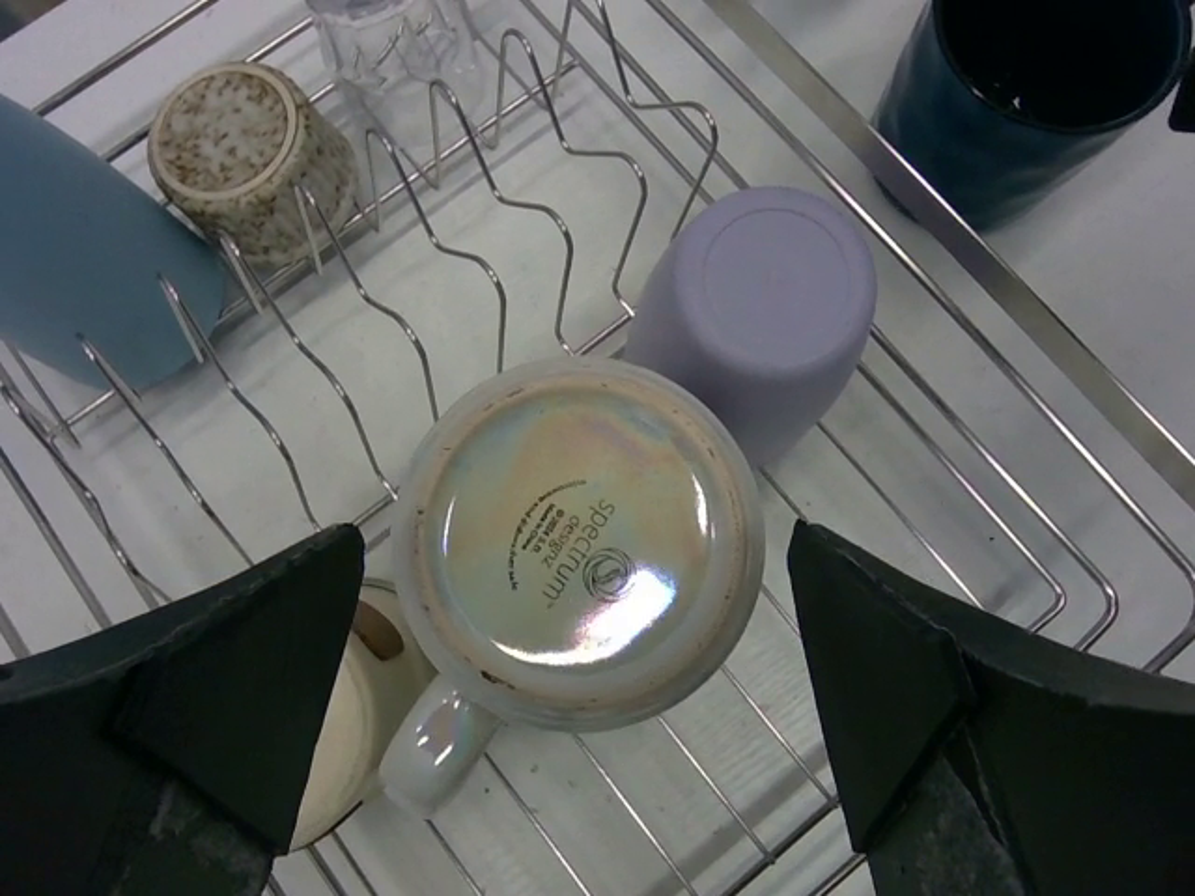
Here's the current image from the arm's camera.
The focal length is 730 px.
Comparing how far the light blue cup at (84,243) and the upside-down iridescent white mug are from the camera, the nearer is the upside-down iridescent white mug.
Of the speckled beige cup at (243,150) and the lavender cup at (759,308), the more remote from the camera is the speckled beige cup.
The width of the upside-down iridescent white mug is 3.2 inches.
